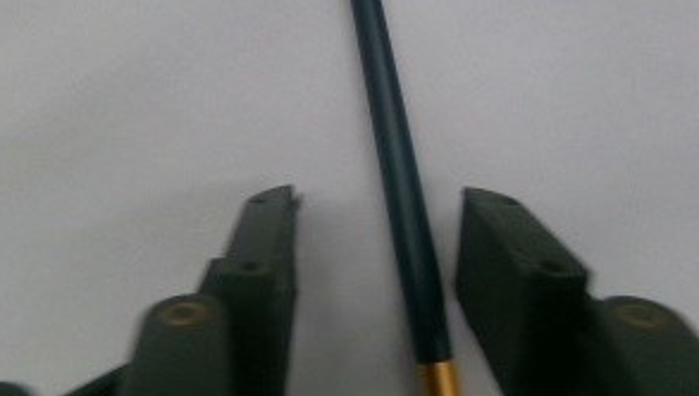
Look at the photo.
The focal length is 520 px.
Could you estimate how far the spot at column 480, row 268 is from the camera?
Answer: 85 millimetres.
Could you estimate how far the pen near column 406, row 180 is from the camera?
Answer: 110 millimetres.
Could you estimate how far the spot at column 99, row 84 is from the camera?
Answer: 113 millimetres.
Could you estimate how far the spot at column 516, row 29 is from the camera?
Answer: 118 millimetres.
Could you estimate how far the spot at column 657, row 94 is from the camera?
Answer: 117 millimetres.
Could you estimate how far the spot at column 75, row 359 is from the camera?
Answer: 106 millimetres.
